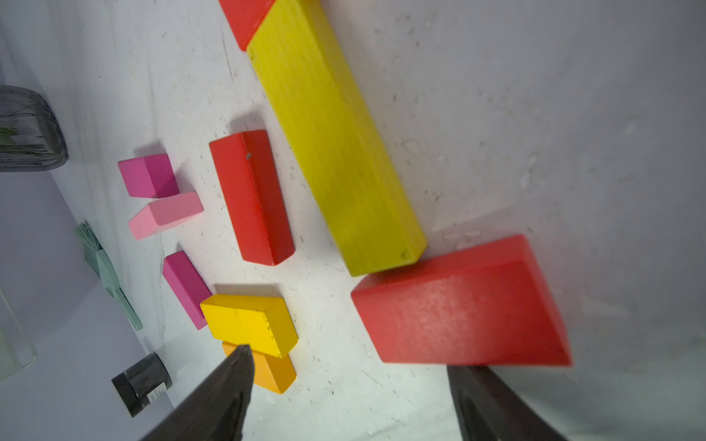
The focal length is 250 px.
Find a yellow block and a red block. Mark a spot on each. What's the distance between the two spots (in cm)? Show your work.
Yellow block: at (337, 145), depth ~ 8.1 cm
Red block: at (458, 305), depth ~ 7.3 cm
Offset in the image plane ~ 5.9 cm
Depth offset = 8.1 - 7.3 = 0.8 cm
Straight-line distance = sqrt(offset in the image plane**2 + depth offset**2) = sqrt(5.9**2 + 0.8**2) = 6.0 cm
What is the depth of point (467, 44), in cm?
6.7
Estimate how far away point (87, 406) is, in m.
0.484
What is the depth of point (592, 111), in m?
0.058
